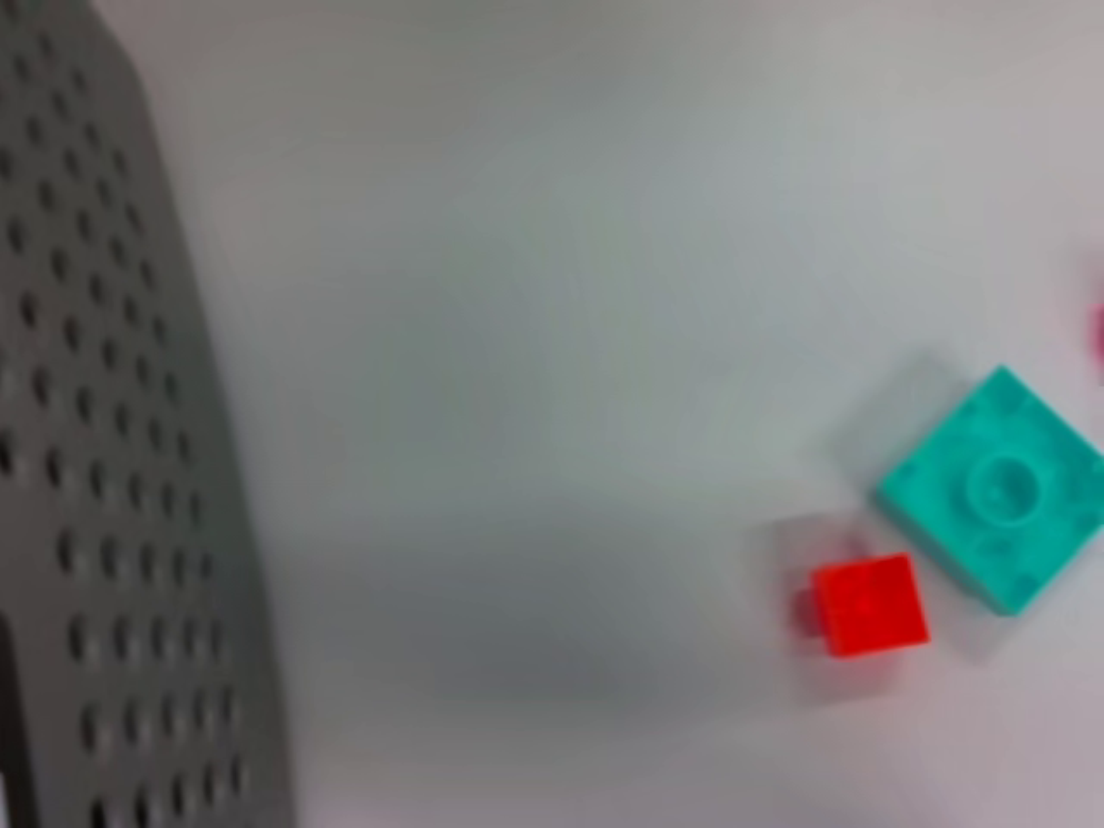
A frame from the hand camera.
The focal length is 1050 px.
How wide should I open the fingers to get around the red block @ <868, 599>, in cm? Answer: 1.7 centimeters
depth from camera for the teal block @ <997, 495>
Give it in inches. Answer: 7.3 inches
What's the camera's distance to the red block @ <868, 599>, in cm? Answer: 18.1 centimeters
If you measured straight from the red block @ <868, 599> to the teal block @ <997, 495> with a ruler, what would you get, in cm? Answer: 3.0 centimeters
